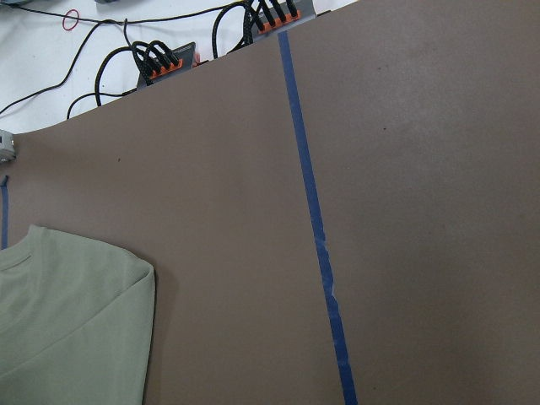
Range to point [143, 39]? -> 24.4 in
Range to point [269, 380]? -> 13.3 in
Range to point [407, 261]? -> 12.5 in
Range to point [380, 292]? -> 12.6 in
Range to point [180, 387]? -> 14.4 in
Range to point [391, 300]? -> 12.4 in
